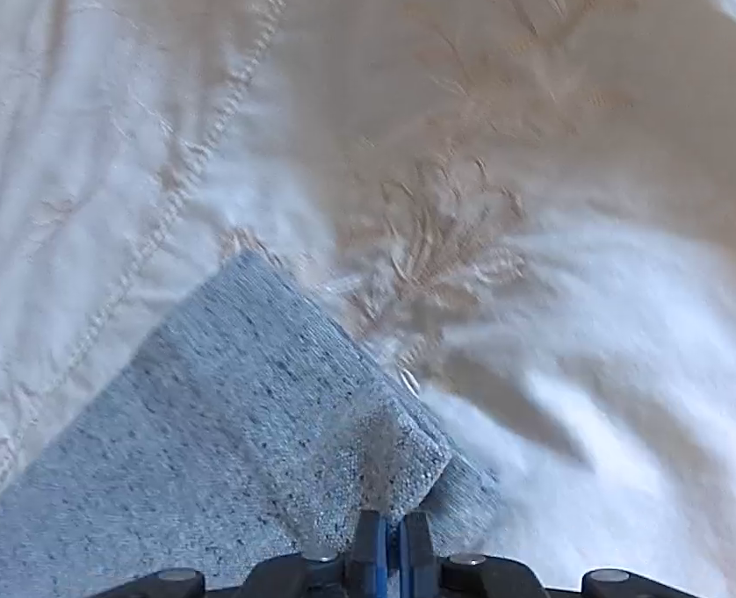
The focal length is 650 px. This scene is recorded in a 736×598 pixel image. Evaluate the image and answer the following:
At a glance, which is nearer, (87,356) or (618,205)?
(618,205)

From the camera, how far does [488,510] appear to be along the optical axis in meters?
0.19

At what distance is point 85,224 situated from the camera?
12.63 inches

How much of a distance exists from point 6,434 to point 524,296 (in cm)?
24.8

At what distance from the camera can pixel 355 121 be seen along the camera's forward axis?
0.27 metres

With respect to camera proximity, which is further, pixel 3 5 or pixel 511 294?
pixel 3 5

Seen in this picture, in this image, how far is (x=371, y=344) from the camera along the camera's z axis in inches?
9.63

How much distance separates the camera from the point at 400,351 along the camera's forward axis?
0.778ft

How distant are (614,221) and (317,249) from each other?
0.393 feet

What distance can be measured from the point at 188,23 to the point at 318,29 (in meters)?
0.11

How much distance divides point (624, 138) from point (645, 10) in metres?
0.05

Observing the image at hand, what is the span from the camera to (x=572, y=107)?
0.22m

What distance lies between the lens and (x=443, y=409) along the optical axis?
22.1 centimetres

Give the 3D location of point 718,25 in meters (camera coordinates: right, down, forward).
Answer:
(0.111, -0.092, 0.176)

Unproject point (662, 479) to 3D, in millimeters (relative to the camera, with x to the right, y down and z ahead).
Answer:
(97, 58, 193)

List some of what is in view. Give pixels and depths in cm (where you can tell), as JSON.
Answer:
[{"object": "bedcover", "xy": [552, 54], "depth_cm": 21.7}, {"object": "pant leg", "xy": [167, 477]}]

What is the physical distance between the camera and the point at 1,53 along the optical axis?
1.401 ft

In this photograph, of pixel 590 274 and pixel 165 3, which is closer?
pixel 590 274
